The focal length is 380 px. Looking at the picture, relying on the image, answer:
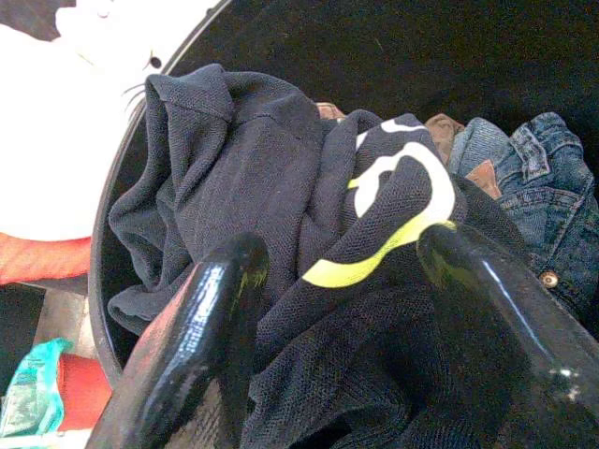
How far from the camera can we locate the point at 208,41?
26.0 centimetres

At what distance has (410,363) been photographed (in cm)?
11.7

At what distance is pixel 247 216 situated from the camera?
0.441 feet

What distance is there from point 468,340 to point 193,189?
116 millimetres

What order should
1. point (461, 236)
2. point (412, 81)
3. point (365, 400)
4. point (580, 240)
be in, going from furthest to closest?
point (412, 81)
point (580, 240)
point (365, 400)
point (461, 236)

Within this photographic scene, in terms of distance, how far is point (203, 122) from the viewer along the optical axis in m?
0.15

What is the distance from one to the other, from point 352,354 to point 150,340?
6.9 centimetres

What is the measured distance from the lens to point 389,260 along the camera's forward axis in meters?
0.12

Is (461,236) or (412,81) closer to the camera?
(461,236)

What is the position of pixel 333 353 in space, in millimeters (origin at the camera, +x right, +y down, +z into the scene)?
(10, 39, 113)

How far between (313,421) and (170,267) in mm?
96

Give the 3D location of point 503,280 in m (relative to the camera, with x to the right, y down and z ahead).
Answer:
(0.036, 0.011, 0.068)

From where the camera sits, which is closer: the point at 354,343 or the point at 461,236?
the point at 461,236

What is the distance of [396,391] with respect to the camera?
114mm

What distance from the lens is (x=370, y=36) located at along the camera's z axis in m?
0.28

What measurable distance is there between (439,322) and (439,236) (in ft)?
0.08

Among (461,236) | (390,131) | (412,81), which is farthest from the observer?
(412,81)

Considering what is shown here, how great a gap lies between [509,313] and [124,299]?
0.561 feet

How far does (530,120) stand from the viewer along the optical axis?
284mm

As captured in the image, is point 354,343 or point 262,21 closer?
point 354,343

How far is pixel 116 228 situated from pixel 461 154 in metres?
0.24

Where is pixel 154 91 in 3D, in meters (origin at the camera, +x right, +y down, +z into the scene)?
(-0.058, -0.051, 0.150)

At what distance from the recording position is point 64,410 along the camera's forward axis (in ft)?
3.00
